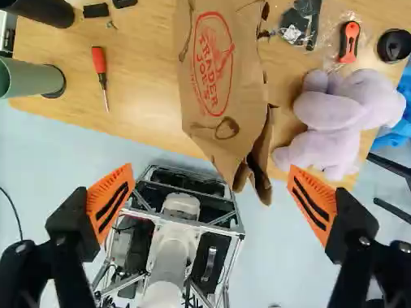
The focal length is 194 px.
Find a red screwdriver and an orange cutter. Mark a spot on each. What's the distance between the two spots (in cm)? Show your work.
Red screwdriver: at (98, 59), depth ≈ 50.1 cm
Orange cutter: at (349, 41), depth ≈ 51.1 cm
Gap in the image plane ≈ 66.3 cm
Depth gap = 51.1 − 50.1 = 1.0 cm
Straight-line distance = √(gap in the image plane² + depth gap²) = √(66.3² + 1.0²) = 66.3 cm
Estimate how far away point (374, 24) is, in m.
0.512
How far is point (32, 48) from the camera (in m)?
0.516
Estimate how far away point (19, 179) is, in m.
1.327
